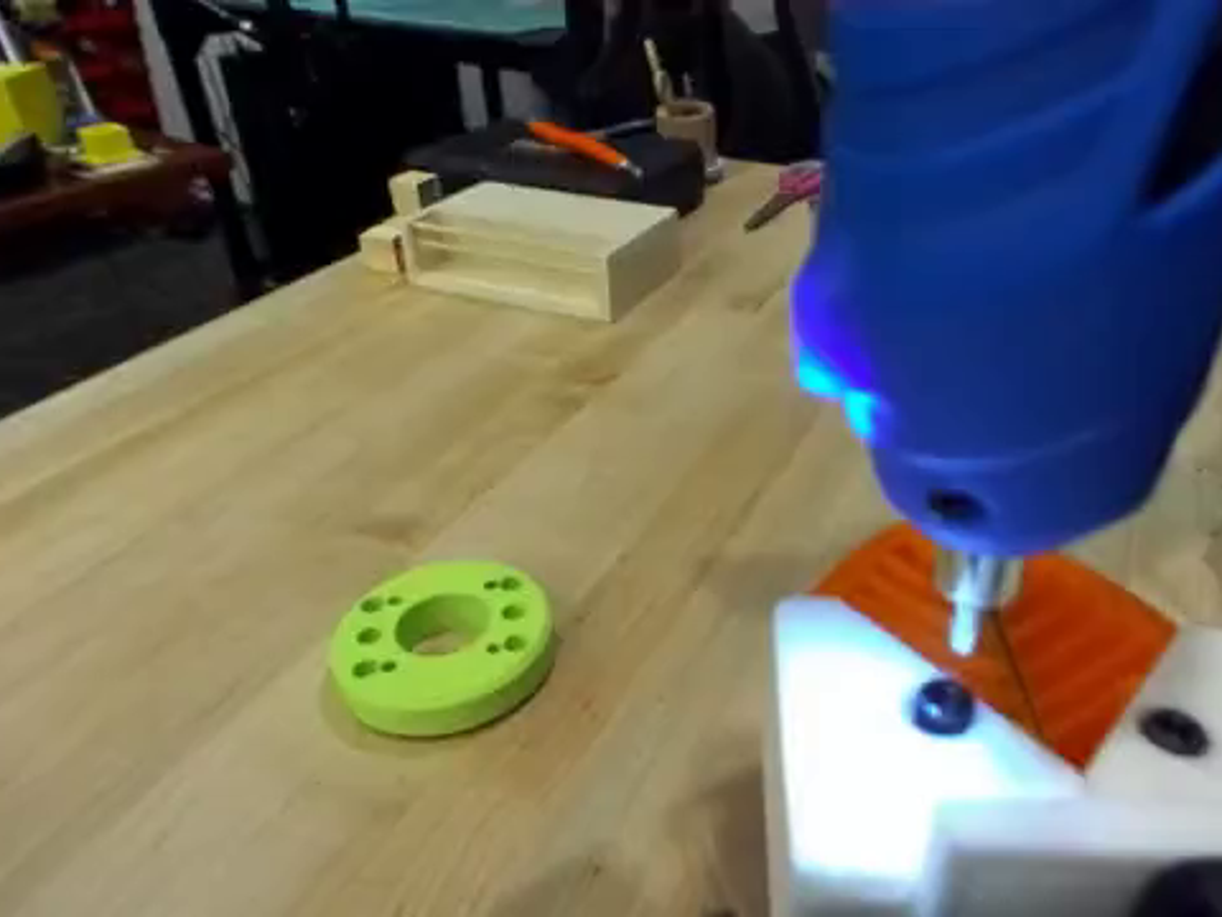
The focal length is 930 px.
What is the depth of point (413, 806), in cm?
33.1
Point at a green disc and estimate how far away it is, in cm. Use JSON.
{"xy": [441, 640], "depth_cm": 39.7}
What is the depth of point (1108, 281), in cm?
9.7
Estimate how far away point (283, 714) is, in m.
0.367
